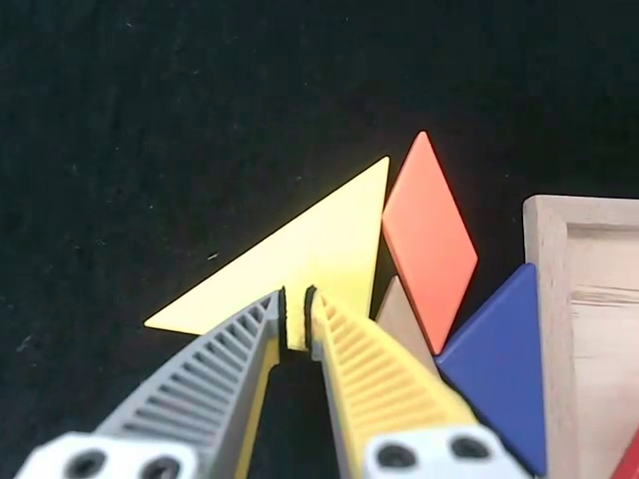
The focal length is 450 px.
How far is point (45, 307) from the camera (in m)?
0.15
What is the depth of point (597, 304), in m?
0.15
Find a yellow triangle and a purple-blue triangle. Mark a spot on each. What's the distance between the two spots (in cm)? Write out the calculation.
Yellow triangle: pixel (324, 249), depth ≈ 14.6 cm
Purple-blue triangle: pixel (491, 359), depth ≈ 14.3 cm
Offset in the image plane ≈ 6.3 cm
Depth offset = 14.6 - 14.3 = 0.3 cm
Total distance = √(offset in the image plane² + depth offset²) = √(6.3² + 0.3²) = 6.3 cm
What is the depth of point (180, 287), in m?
0.15
